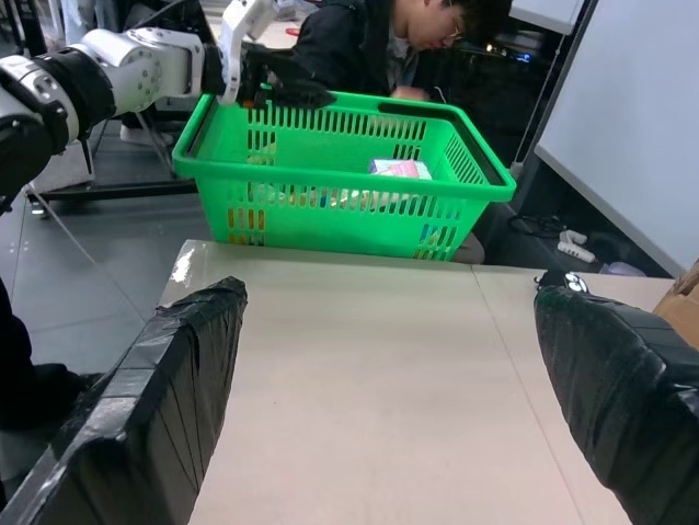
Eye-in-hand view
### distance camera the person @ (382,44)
In this image, the depth of the person @ (382,44) is roughly 1.002 m.

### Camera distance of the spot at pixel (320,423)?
In this image, the depth of the spot at pixel (320,423) is roughly 0.378 m.

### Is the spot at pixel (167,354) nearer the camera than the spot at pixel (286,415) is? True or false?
True

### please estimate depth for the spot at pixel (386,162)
The camera sees the spot at pixel (386,162) at a depth of 0.743 m.

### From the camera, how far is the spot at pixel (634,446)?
The photo places the spot at pixel (634,446) at a depth of 0.067 m.

